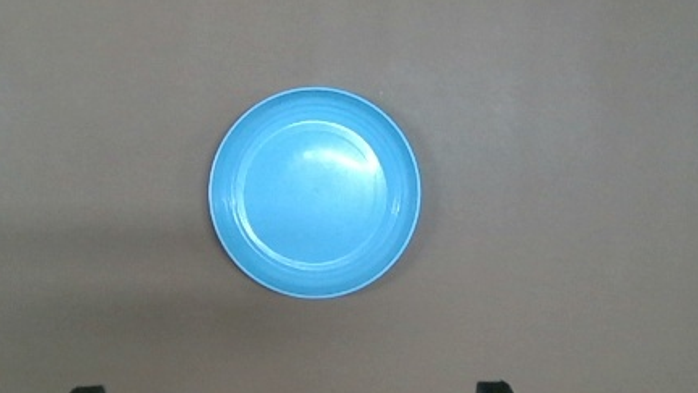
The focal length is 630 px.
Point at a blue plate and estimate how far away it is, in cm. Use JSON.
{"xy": [314, 193], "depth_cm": 60.2}
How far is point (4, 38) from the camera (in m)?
0.605
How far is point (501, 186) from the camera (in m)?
0.608
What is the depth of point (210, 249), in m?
0.605
